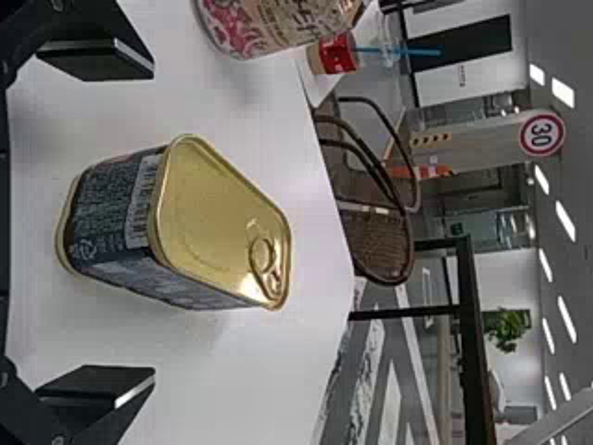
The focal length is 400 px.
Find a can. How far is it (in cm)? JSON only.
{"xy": [173, 232], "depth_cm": 14.2}
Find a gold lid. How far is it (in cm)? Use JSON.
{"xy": [219, 232], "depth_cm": 16.9}
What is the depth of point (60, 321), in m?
0.146
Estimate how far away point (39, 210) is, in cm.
14.4
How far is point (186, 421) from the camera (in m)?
0.199
